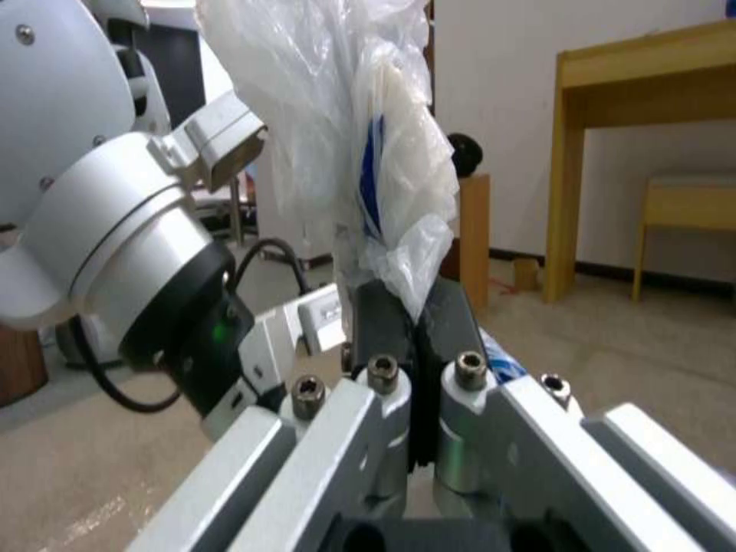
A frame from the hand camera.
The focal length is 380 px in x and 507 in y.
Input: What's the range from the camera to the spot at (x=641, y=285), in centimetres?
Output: Somewhere near 170.3 centimetres.
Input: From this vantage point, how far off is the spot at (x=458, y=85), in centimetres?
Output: The camera is 225.0 centimetres from the spot at (x=458, y=85).
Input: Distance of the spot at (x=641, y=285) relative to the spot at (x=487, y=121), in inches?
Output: Somewhere around 39.6 inches.
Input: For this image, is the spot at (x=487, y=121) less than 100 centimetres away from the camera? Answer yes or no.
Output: no
